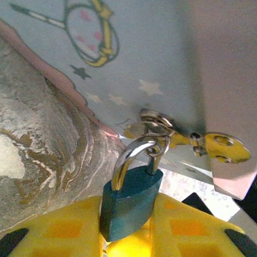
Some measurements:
The distance from the camera to the hasp seen at x=154, y=120 is 6.5 centimeters.
Along the camera's viewing axis, the padlock seen at x=130, y=200 is 7.3 centimeters out.
Lining my fingers up with the padlock seen at x=130, y=200 takes a sideways move of 0.2 centimeters to the right.
In this camera frame, the fingers aim at the padlock seen at x=130, y=200 once they move up.
The TCP must translate sideways to align with the hasp seen at x=154, y=120, by 0.9 centimeters to the right.
